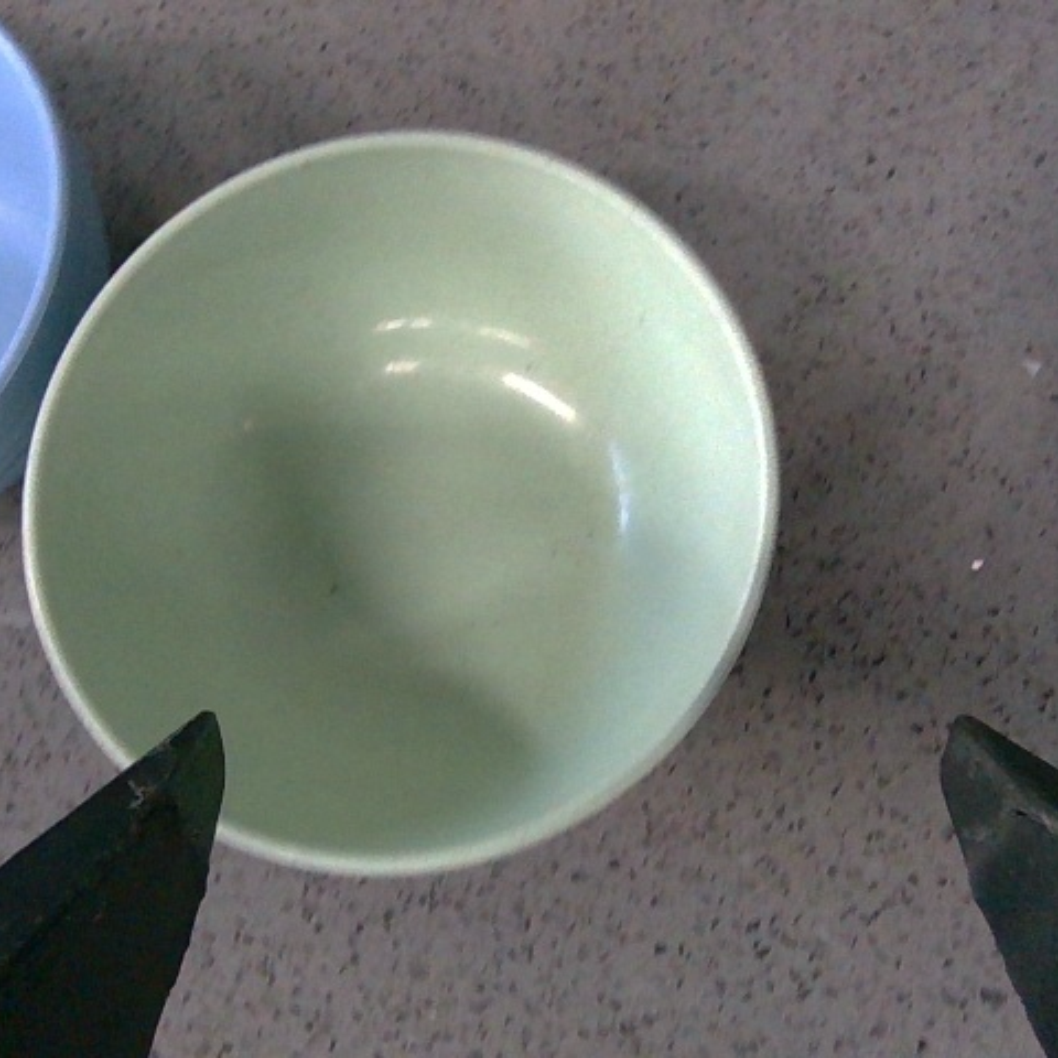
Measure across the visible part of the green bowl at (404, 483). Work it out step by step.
True span ≈ 12.8 cm
Edges: (107, 290), (699, 712)
Span in the image = sqrt((699 - 107)^2 + (712 - 290)^2) = 727 px
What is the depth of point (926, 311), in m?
0.21
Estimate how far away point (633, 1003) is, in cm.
18.3
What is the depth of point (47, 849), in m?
0.07
